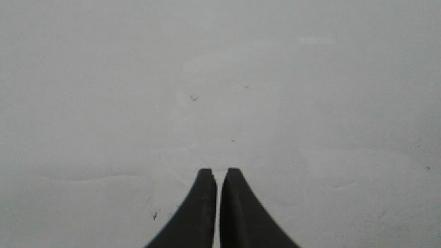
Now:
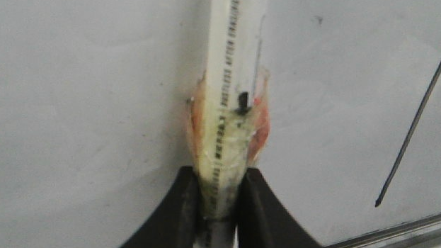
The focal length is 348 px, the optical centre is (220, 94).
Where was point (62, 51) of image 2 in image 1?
[317, 192]
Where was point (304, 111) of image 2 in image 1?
[419, 210]
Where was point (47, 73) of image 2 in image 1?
[310, 201]
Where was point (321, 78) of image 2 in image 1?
[428, 193]
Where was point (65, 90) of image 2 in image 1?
[315, 207]
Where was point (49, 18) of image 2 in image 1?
[315, 180]
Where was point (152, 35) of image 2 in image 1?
[351, 182]
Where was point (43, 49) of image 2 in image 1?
[310, 192]
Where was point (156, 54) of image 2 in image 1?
[352, 190]
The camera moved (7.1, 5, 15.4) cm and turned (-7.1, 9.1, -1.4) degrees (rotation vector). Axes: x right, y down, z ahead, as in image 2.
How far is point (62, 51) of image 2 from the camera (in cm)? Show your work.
Match in image 1: (317, 192)
Lens distortion: small
Corrected for the turn = (317, 192) rotated by (7.1, -9.1, 1.4) degrees = (256, 146)
Parallax in x = 256 - 62 = 194 px
Pixels from centre = 256 - 220 = 36 px
Depth = (focal length * move right - pixels from centre * move ahead) / parallax = (348 * 7.1 - 36 * 15.4) / 194 = (2470.8 - 554.4) / 194 = 1916.4 / 194 = 9.9 cm
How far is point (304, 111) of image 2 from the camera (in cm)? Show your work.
Match in image 1: (419, 210)
Lens distortion: small
Corrected for the turn = (419, 210) rotated by (7.1, -9.1, 1.4) degrees = (344, 161)
Parallax in y = 161 - 111 = 50 px
Pixels from centre = 161 - 94 = 67 px
Depth = (focal length * move down - pixels from centre * move ahead) / parallax = (348 * 5 - 67 * 15.4) / 50 = (1740 - 1031.8) / 50 = 708.2 / 50 = 14.2 cm
